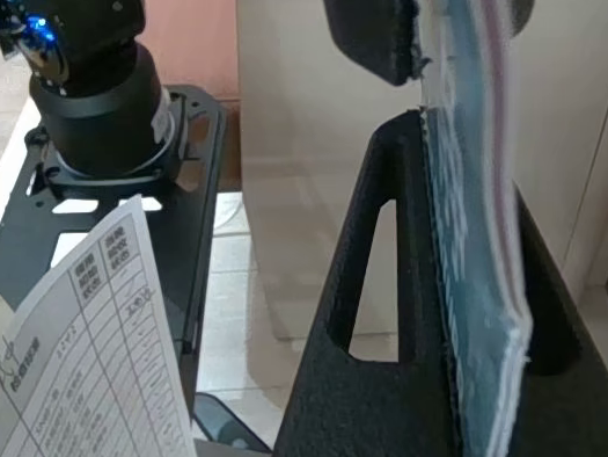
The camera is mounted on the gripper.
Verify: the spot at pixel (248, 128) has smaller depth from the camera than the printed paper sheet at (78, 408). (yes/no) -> no
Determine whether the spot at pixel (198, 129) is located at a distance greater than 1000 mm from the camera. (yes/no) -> no
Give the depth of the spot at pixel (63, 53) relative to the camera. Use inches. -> 17.3 in
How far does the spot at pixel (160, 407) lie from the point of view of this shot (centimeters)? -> 34.4 cm
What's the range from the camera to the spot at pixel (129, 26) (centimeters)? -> 45.9 cm
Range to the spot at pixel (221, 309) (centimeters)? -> 116.6 cm
